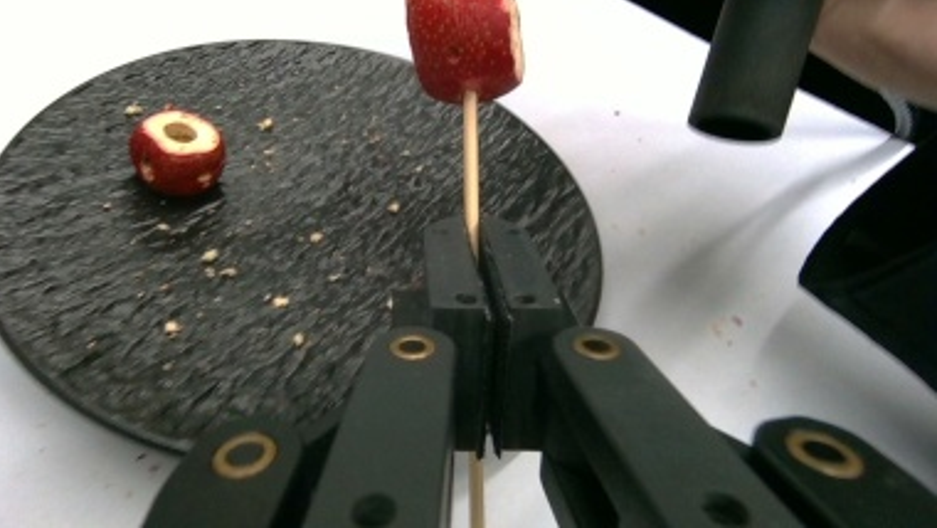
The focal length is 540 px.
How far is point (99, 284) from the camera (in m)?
0.153
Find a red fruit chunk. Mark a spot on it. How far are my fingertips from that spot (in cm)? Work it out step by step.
Where the fingertips would meet: at (460, 267), depth ≈ 11.4 cm
Red fruit chunk: at (462, 13), depth ≈ 9.5 cm
Forward = object depth − fingertip depth = 9.5 − 11.4 = -1.9 cm
Right of the fingertips ≈ -0.1 cm
Down from the fingertips ≈ -4.7 cm
Total distance = √(forward² + right² + down²) = √((-1.9)² + (-0.1)² + (-4.7)²) = 5.1 cm
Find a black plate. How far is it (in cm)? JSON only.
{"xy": [92, 272], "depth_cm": 15.6}
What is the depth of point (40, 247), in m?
0.154
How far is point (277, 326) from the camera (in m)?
0.161
